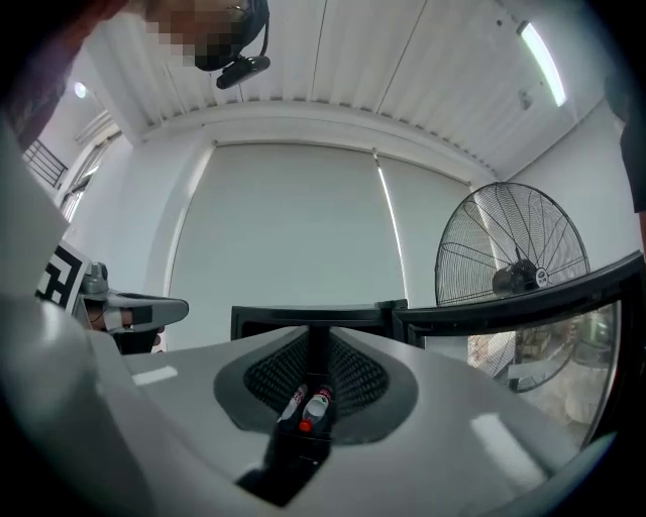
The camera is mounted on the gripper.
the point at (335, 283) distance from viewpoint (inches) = 40
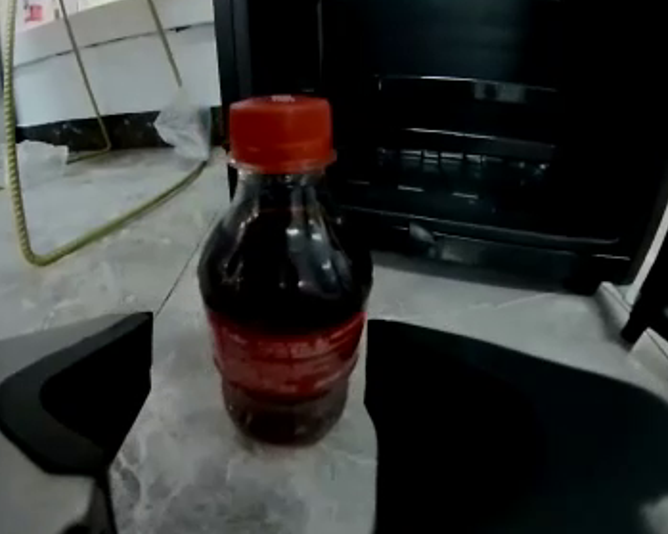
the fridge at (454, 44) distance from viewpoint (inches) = 12
